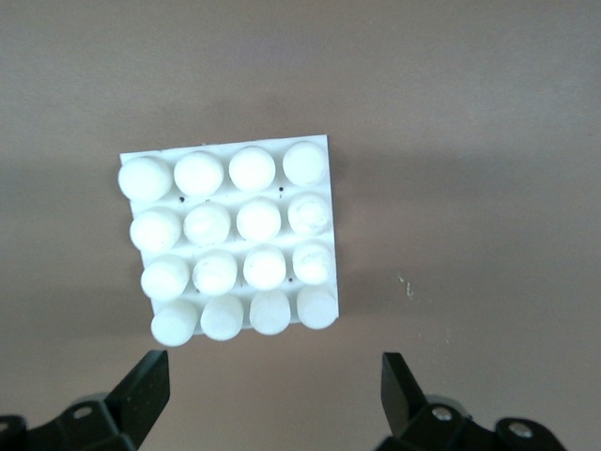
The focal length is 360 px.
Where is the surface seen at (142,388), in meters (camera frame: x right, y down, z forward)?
(-0.056, 0.056, 0.125)

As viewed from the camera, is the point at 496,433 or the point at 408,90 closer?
the point at 496,433

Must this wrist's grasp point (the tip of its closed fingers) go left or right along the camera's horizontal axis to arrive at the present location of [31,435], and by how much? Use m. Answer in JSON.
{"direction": "left", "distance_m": 0.066}

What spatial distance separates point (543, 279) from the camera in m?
0.27

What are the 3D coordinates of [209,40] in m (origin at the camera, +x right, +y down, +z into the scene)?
(-0.055, -0.110, 0.213)

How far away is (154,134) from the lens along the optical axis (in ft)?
0.73

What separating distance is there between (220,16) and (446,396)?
31.5 cm

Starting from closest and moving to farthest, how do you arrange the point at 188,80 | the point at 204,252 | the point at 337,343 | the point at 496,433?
the point at 496,433
the point at 188,80
the point at 204,252
the point at 337,343

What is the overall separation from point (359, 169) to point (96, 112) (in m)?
0.17

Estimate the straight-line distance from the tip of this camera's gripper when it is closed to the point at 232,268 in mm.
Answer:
89

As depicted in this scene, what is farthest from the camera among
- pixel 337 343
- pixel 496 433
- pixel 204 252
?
pixel 337 343

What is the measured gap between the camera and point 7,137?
0.21 meters

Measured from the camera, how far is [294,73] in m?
0.22

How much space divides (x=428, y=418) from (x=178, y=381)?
0.706 ft

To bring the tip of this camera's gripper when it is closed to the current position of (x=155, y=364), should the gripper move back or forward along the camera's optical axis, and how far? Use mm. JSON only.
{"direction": "back", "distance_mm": 27}

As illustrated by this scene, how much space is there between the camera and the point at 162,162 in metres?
0.22

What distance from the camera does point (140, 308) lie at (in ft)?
0.82

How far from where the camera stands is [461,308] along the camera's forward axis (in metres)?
0.27

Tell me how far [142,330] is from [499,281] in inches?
10.25

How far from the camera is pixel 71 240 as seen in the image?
234 mm

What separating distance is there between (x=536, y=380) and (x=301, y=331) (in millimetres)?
199

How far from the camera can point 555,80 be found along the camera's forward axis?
23.5 cm

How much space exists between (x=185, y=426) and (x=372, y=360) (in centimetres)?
15.1

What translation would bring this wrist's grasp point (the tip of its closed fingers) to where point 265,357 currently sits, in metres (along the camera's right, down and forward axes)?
(-0.017, 0.036, 0.103)

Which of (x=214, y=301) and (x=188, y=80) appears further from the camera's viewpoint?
(x=214, y=301)

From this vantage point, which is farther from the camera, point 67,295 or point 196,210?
point 67,295

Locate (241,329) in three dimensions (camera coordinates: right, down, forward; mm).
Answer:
(-44, 73, 260)
